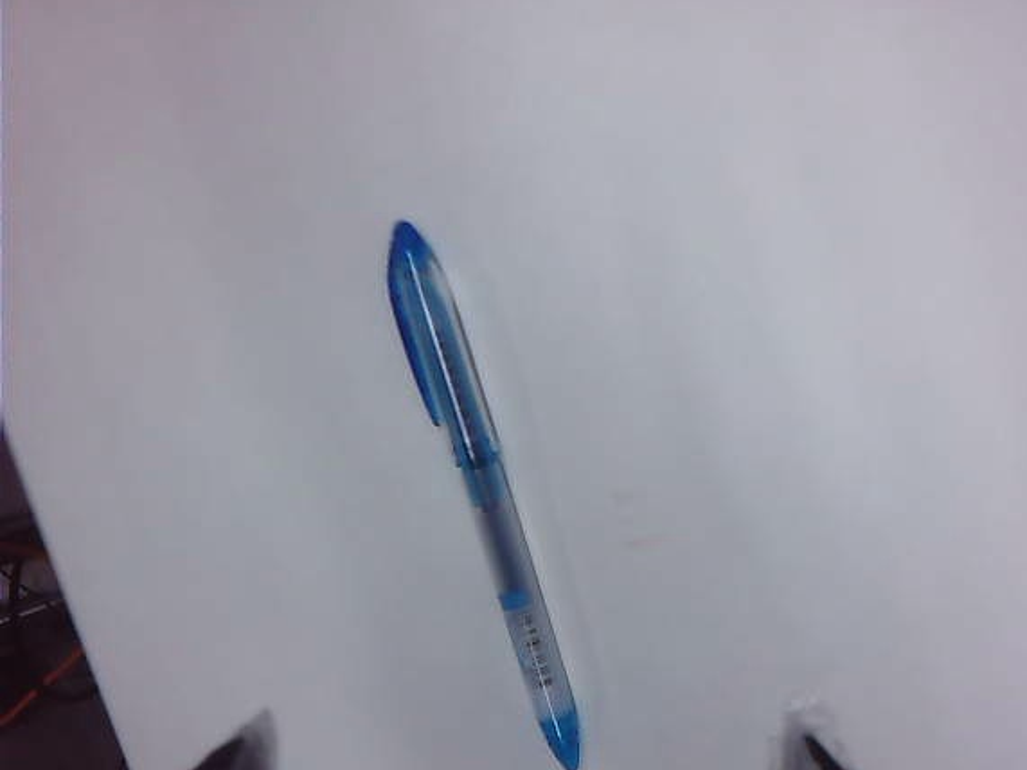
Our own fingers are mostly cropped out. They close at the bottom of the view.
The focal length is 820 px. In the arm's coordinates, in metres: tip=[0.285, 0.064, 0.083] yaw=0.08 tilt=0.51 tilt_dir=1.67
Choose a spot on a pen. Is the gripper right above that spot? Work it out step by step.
Pen: at (484, 490)
Where the gripper would land: (564, 537)
Offset right in the image ≈ -0.021 m
Offset up in the image ≈ 0.014 m
Image right, in the arm's axes = (cos(yaw), sin(yaw)) = (cos(0.08), sin(0.08)) = (0.997, 0.080)
Image up, in the arm's axes = (-sin(yaw), cos(yaw)) = (-0.080, 0.997)
Move = offset right × image right + offset up × image up = -0.021 × (0.997, 0.080) + 0.014 × (-0.080, 0.997) = (-0.022, 0.012) m
Target = tip + move = (0.285, 0.064) + (-0.022, 0.012) = (0.263, 0.076) m
Distance to move = √((-0.022)² + 0.012²) = 0.025 m
Lined up (within 0.02 m)? 0.025 ≥ 0.02, so no
